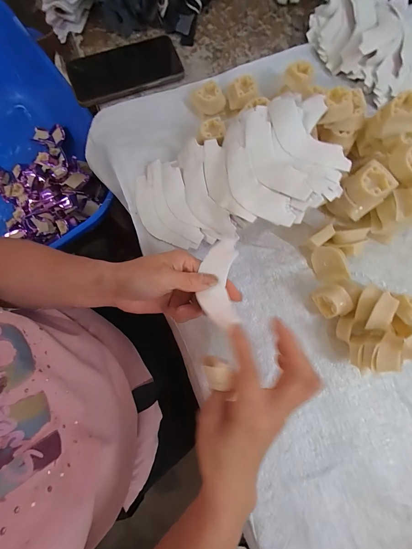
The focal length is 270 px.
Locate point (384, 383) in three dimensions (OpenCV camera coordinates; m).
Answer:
(0.217, 0.133, 0.322)

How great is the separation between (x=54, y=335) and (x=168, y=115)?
332 millimetres

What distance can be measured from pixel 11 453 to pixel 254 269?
0.963ft

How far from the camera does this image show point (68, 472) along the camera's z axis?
23.0 cm

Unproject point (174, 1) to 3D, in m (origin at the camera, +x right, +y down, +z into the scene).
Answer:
(-0.048, -0.422, 0.411)

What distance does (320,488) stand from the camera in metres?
0.298

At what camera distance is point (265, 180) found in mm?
287

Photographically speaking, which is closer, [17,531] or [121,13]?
[17,531]

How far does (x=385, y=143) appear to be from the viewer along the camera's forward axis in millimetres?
323

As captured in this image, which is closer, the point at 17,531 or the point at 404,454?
the point at 17,531

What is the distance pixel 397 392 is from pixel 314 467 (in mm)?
134

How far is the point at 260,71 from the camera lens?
408 mm

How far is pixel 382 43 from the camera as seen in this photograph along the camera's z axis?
366mm

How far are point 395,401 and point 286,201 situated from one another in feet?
0.896

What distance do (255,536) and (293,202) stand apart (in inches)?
14.47

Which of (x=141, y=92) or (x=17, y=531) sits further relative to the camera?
(x=141, y=92)

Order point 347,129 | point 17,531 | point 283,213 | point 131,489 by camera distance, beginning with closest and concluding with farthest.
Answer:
1. point 17,531
2. point 283,213
3. point 347,129
4. point 131,489

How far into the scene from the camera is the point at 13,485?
0.622 feet

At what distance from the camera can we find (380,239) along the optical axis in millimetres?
354

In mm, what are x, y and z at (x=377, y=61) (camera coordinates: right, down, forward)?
(242, -300, 374)

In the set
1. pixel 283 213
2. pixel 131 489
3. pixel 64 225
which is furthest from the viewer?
pixel 64 225

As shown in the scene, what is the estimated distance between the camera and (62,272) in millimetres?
284

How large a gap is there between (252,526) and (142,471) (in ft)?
0.535
